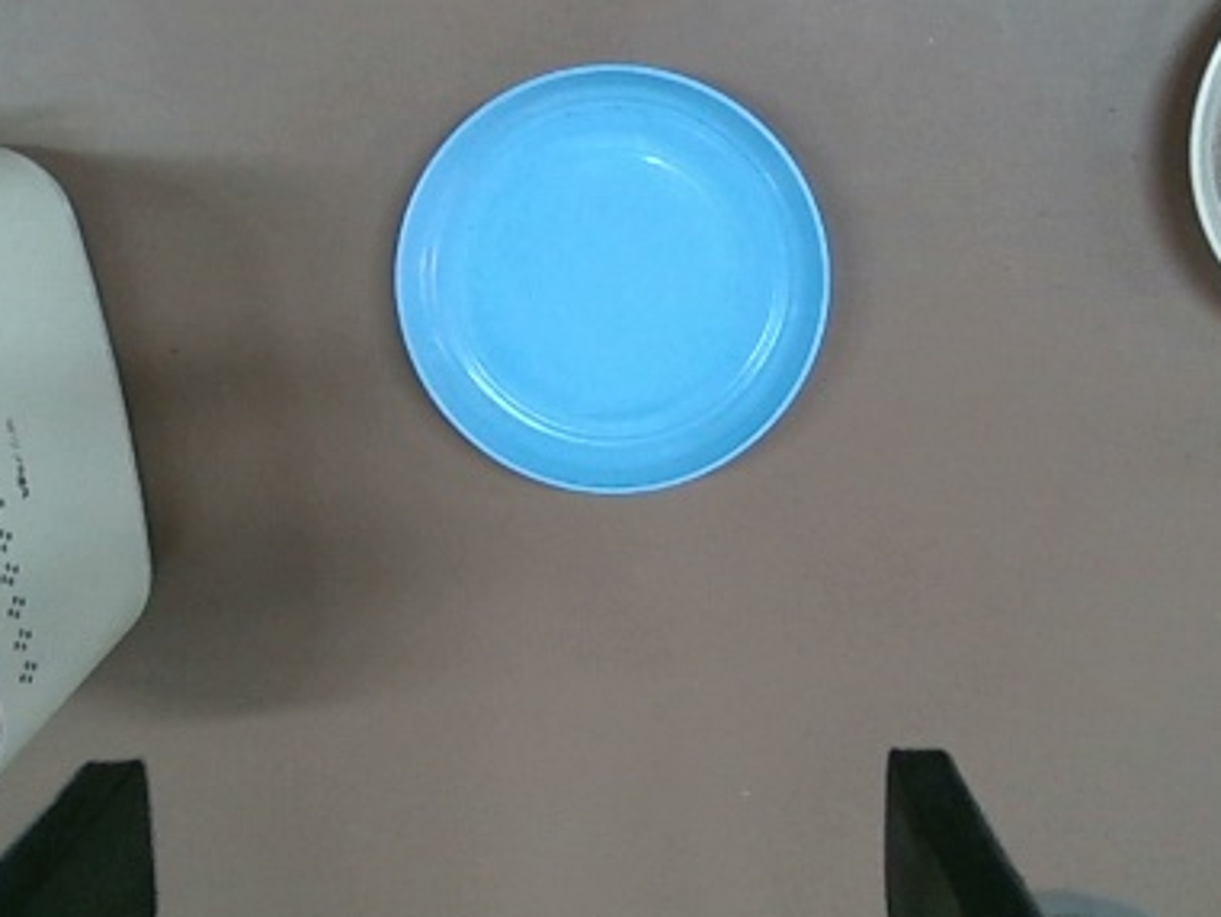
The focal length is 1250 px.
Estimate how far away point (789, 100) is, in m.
0.581
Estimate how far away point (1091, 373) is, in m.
0.604
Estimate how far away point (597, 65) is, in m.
0.558
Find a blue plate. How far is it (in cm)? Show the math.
Pixel: (613, 264)
Opposite edges: (461, 128), (765, 432)
Size in the image = sqrt((765 - 461)**2 + (432 - 128)**2) = 430 px
Physical size ~ 20.0 cm
Depth = focal length * physical size / size in the image = 1250 * 20.0 / 430 = 58.1 cm
